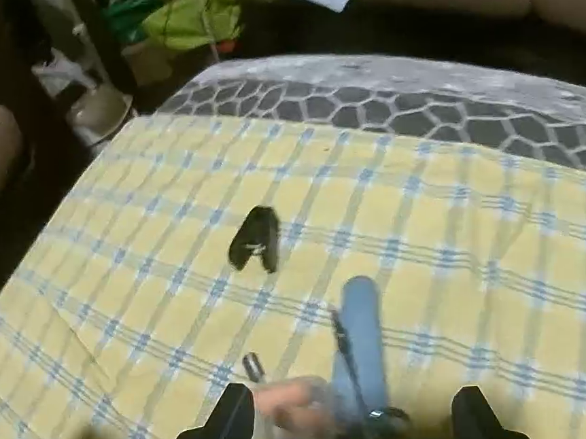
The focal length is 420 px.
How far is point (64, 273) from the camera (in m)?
0.252
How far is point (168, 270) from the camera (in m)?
0.238
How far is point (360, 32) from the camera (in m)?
0.748
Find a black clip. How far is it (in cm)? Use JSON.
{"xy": [258, 234], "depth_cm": 22.5}
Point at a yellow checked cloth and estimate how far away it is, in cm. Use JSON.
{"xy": [579, 295], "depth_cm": 19.4}
